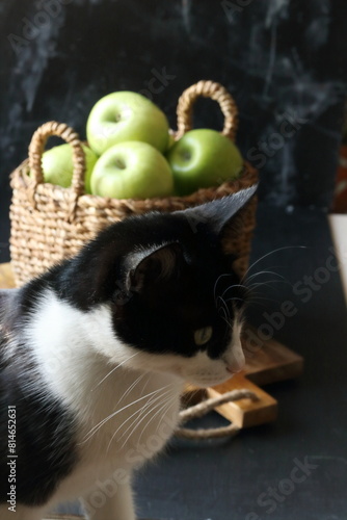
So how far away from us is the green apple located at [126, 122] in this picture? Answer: 1046 millimetres.
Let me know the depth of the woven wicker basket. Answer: 987 millimetres.
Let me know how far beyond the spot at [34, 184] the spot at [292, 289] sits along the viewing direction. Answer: 178 millimetres.
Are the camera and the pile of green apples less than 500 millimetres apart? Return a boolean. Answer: False
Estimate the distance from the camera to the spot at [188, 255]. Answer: 753 millimetres.
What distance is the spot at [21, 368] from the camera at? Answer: 767 millimetres.
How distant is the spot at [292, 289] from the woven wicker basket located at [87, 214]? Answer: 307 millimetres.
